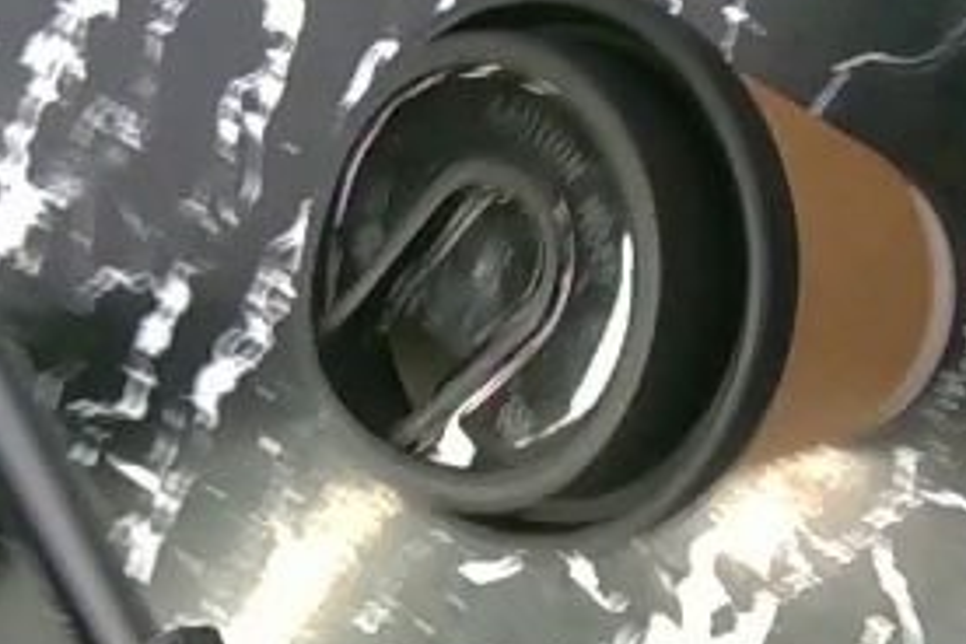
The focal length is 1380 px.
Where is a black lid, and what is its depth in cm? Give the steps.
Pixel: (547, 288)
Edges: (445, 510), (676, 27)
Span in pixels = √((676 - 445)² + (510 - 27)²) = 535 px
True span ≈ 7.8 cm
Depth = focal length × true span / span in pixels = 1380 × 7.8 / 535 = 20.1 cm
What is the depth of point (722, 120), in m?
0.19
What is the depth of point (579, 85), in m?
0.19
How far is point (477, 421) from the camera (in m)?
0.21
